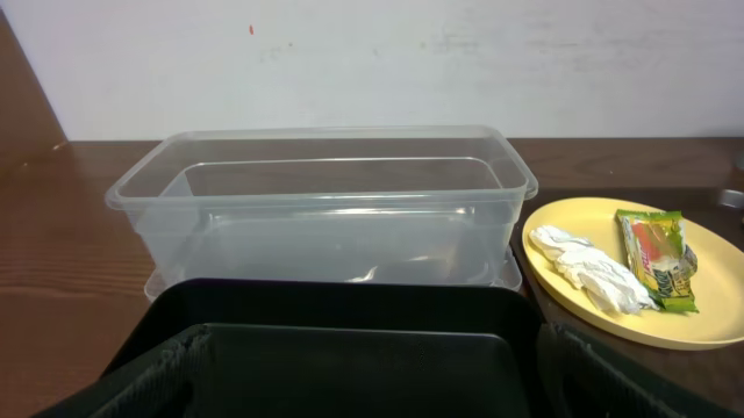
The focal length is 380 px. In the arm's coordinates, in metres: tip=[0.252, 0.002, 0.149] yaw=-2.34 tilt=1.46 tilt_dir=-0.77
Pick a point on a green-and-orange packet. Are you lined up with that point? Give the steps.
Green-and-orange packet: at (663, 260)
Where the gripper would land, going straight down: below the image
Offset right in the image ≈ 0.261 m
Offset up in the image ≈ 0.197 m
Image right, in the arm's axes = (cos(yaw), sin(yaw)) = (cos(-2.34), sin(-2.34)) = (-0.696, -0.718)
Image up, in the arm's axes = (-sin(yaw), cos(yaw)) = (0.718, -0.696)
Move = offset right * image right + offset up * image up = 0.261 * (-0.696, -0.718) + 0.197 * (0.718, -0.696) = (-0.040, -0.325) m
Target = tip + move = (0.252, 0.002) + (-0.040, -0.325) = (0.212, -0.323) m
Length of the move = sqrt((-0.040)^2 + (-0.325)^2) = 0.327 m
Lined up (within 0.02 m)? 0.327 >= 0.02, so no
